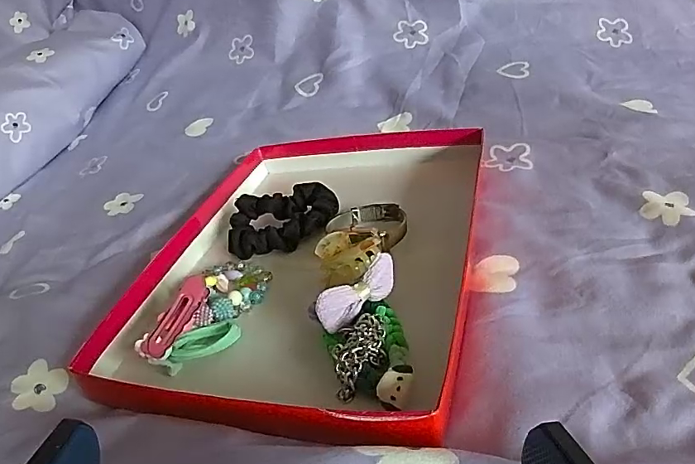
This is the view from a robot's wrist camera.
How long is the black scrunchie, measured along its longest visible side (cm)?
8.3
